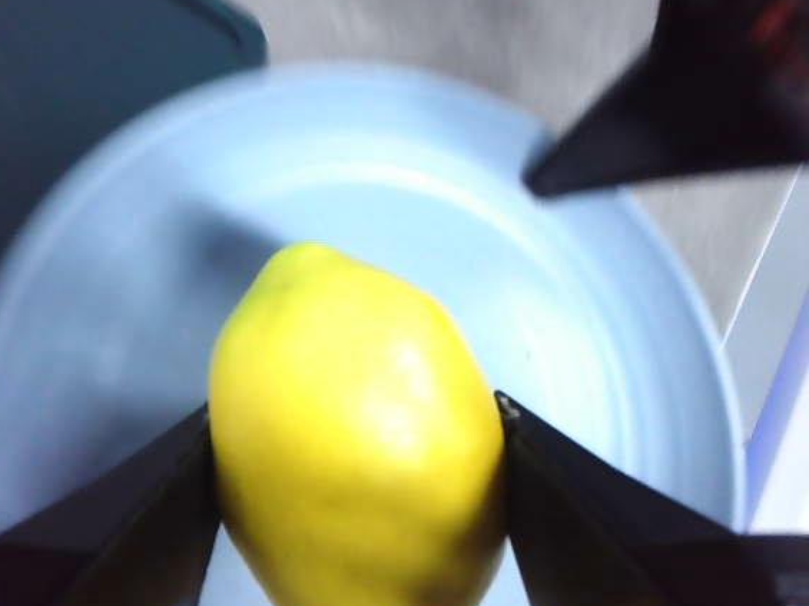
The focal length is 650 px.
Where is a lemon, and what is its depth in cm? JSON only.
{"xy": [352, 433], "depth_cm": 9.6}
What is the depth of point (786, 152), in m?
0.191
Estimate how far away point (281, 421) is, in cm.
9.9
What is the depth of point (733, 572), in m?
0.060
